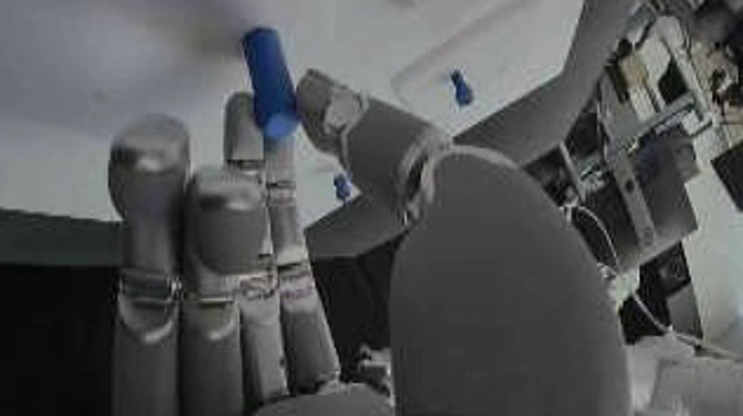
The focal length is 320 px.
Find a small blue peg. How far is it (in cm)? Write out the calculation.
Position in the image: (269, 81)
Opposite edges: (262, 30), (280, 139)
Apparent span = √((280 - 262)² + (139 - 30)²) = 110 px
Actual span ≈ 4.1 cm
Distance from the camera = focal length · actual span / apparent span = 320 · 4.1 / 110 = 11.9 cm
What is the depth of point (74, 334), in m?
0.257
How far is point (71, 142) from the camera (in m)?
0.134
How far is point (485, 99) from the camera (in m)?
0.285
